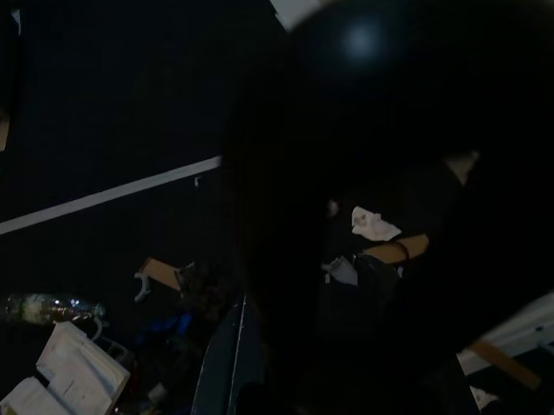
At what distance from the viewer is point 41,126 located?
1.081 metres

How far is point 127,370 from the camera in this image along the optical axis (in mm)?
687

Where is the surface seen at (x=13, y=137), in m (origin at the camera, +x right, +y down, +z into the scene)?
(-0.720, -0.192, 1.068)

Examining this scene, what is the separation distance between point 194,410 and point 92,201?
957mm

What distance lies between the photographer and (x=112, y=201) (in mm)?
917

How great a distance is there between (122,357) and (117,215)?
12.95 inches

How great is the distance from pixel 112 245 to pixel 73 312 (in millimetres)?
161

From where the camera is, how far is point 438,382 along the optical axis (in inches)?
2.93

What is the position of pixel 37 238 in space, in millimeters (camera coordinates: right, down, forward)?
(-543, 70, 887)

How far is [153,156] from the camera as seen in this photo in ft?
3.202

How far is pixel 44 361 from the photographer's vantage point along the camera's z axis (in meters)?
0.731

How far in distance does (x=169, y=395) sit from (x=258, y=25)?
1.065 meters

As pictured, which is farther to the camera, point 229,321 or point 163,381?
point 163,381

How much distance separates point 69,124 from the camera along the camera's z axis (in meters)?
1.072

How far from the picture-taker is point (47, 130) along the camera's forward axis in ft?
3.501

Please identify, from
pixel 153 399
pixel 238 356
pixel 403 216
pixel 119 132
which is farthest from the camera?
pixel 119 132

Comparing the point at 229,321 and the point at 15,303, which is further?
the point at 15,303

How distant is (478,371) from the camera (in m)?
0.658

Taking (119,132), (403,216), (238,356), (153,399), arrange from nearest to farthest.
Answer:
(238,356) → (153,399) → (403,216) → (119,132)

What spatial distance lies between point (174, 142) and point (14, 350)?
0.560 meters

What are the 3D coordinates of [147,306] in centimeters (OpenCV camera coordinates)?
(-25.5, 19.7, 76.9)

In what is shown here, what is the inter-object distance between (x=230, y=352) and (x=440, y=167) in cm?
88.9

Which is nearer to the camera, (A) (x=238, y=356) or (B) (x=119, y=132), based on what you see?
(A) (x=238, y=356)
